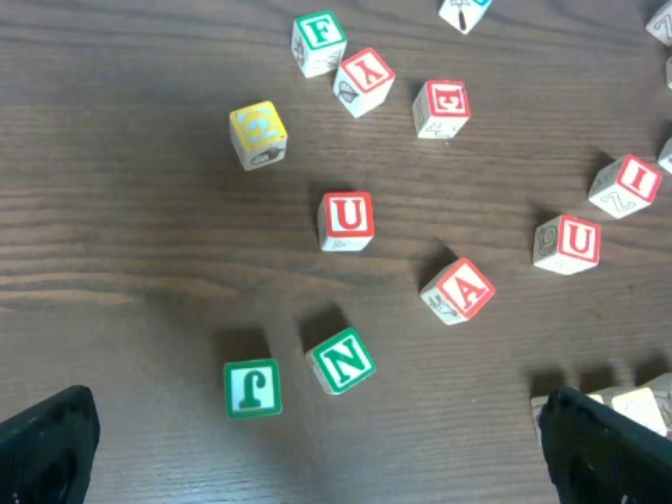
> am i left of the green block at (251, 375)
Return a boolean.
false
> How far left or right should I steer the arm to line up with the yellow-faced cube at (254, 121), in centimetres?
left: 4.0cm
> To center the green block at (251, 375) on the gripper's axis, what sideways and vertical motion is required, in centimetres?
left: 3.5cm, down: 10.0cm
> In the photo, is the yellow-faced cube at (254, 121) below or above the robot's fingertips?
above
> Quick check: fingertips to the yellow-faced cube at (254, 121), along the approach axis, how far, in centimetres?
23.3cm
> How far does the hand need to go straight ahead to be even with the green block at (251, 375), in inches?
5.0in
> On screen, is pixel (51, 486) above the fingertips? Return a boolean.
false
